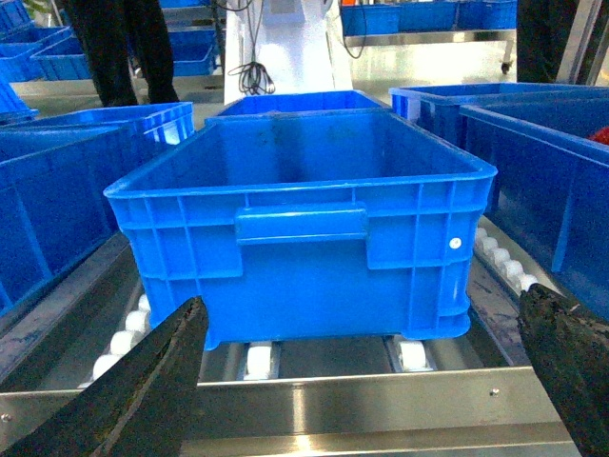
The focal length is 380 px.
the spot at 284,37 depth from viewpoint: 1359 millimetres
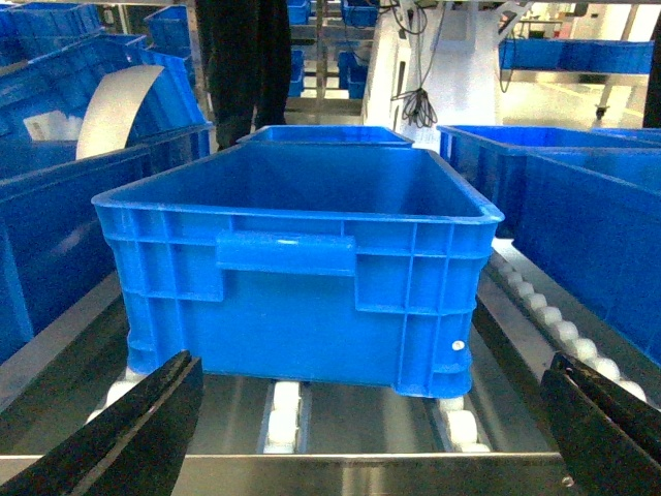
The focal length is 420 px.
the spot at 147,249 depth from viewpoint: 325 millimetres
